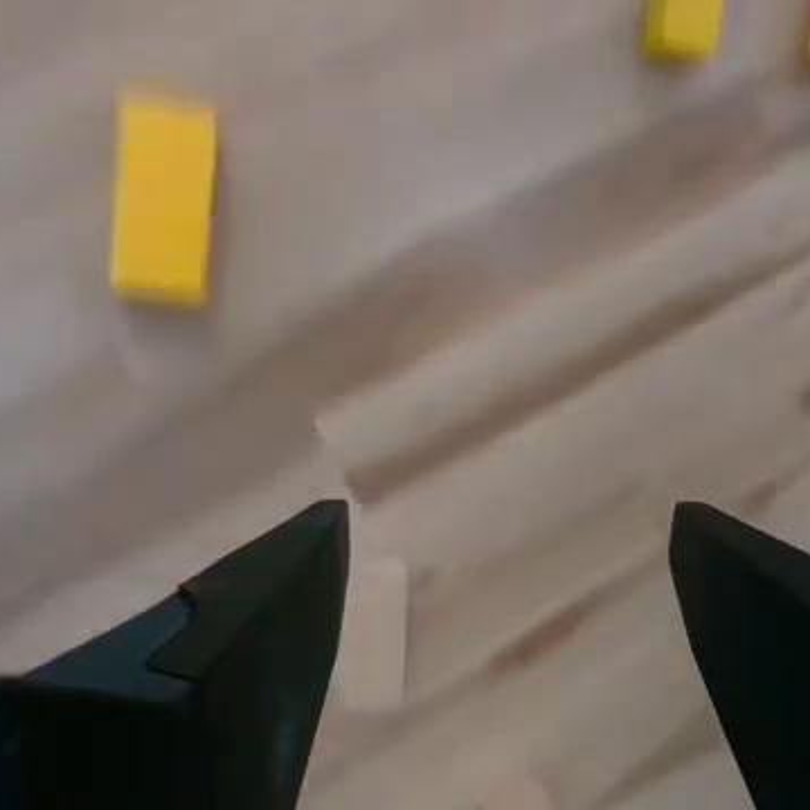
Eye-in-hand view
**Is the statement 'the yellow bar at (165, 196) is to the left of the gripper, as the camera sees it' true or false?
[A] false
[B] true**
B

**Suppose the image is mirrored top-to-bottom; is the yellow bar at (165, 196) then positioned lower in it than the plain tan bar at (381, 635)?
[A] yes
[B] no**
A

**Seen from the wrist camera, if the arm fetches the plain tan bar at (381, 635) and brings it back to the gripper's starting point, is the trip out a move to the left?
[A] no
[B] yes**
B

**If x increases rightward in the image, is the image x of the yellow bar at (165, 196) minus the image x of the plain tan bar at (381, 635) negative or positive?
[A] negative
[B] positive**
A

